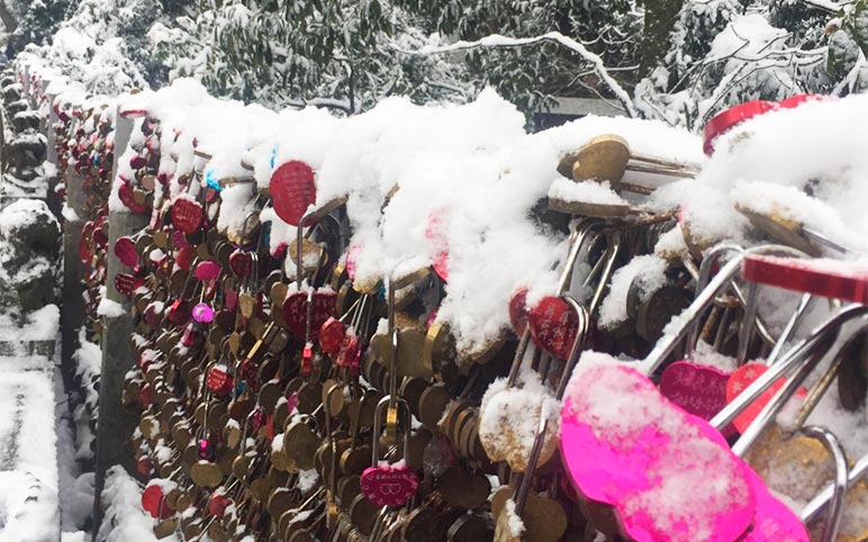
[INFO] the railing post at (114, 348) len (feet): 3.3
[INFO] the railing post at (114, 348) depth from viewpoint (feet): 10.3
